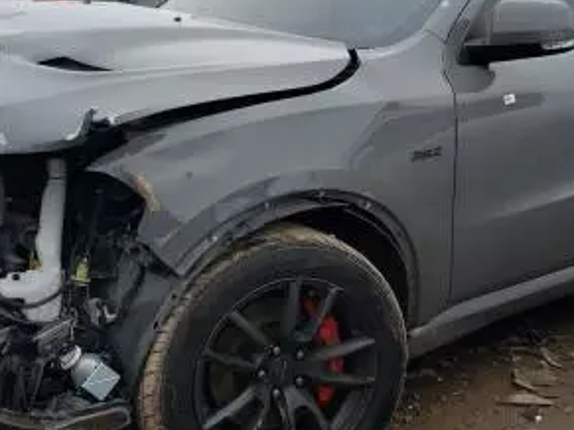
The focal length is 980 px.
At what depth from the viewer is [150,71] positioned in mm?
2635

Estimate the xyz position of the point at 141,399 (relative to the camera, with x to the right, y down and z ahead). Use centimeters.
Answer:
(-39, 49, 260)

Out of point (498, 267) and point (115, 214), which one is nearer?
point (115, 214)

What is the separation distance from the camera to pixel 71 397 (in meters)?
2.59

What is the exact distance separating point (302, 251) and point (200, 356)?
0.41 metres

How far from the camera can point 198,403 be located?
8.81 ft

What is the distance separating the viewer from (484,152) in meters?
3.18

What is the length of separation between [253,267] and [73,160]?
1.84 feet

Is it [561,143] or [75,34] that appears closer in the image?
[75,34]

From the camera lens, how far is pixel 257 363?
9.12ft

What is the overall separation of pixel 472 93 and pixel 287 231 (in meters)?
0.82

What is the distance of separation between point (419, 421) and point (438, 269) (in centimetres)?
63

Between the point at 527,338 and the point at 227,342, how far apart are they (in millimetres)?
1813

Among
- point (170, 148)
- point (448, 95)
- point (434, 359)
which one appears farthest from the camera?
point (434, 359)

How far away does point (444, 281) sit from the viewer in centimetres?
320

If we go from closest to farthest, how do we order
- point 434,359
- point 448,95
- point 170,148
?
point 170,148 → point 448,95 → point 434,359

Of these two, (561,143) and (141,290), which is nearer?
(141,290)

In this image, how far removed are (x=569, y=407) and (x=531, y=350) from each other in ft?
1.63

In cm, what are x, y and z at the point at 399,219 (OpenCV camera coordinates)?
(35, 2, 300)

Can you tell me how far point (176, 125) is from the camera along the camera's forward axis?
2603 mm

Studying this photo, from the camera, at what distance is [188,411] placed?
2.65 m

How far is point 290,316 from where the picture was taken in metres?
2.78

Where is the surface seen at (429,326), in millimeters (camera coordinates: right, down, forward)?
(472, 370, 3232)
